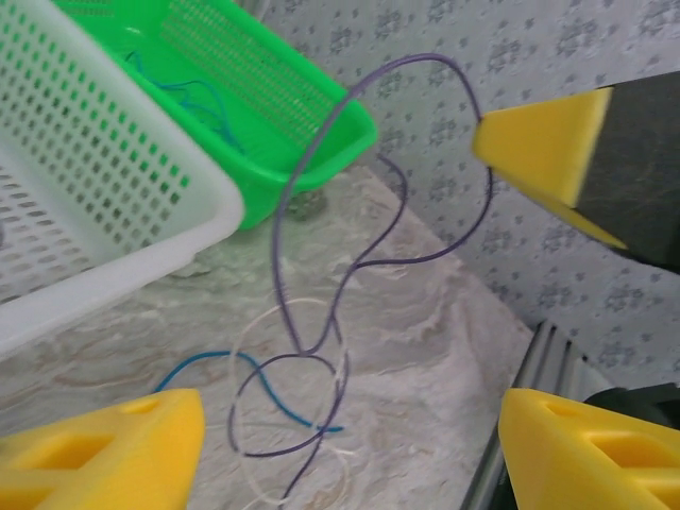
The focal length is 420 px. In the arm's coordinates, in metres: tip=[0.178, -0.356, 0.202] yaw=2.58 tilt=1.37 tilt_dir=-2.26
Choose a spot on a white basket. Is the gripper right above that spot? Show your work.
White basket: at (112, 197)
Spot straight below the gripper: below the picture
Gap right in the picture ≈ -0.108 m
Gap up in the picture ≈ 0.193 m
Picture right, in the arm's axes = (cos(yaw), sin(yaw)) = (cos(2.58), sin(2.58)) = (-0.846, 0.533)
Picture up, in the arm's axes = (-sin(yaw), cos(yaw)) = (-0.533, -0.846)
Move = gap right × picture right + gap up × picture up = -0.108 × (-0.846, 0.533) + 0.193 × (-0.533, -0.846) = (-0.012, -0.221) m
Goal = tip + move = (0.178, -0.356) + (-0.012, -0.221) = (0.166, -0.577) m
Length of the move = √((-0.012)² + (-0.221)²) = 0.221 m
Lined up (within 0.02 m)? 0.221 ≥ 0.02, so no
